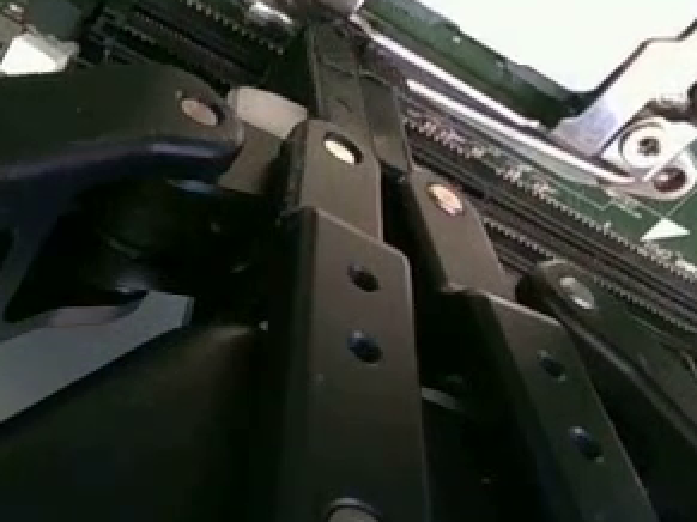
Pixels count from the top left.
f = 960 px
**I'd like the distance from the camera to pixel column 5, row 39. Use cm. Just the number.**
14.8

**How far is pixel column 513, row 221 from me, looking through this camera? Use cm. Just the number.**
17.6

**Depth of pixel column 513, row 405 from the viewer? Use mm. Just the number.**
90

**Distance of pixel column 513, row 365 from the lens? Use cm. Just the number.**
9.4

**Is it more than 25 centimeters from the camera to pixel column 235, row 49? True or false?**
False

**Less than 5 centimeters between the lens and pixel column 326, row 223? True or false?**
False

